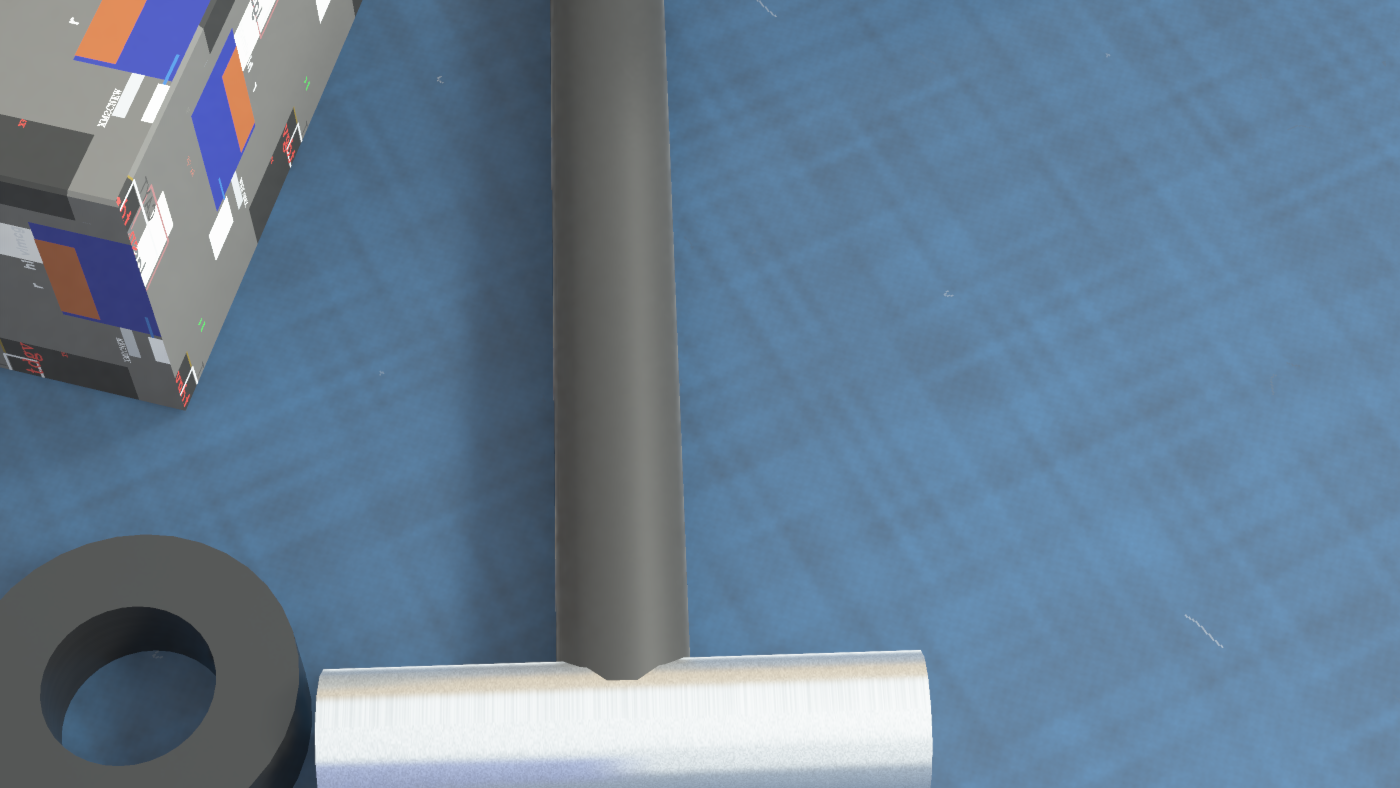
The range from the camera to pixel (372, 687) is eighteen inches.
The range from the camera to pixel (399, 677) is eighteen inches.
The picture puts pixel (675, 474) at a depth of nineteen inches.
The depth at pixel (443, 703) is eighteen inches.
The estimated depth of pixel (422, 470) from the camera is twenty inches.
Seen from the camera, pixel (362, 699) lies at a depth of eighteen inches.
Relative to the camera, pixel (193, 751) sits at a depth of eighteen inches.
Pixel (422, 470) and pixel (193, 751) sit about three inches from each other.
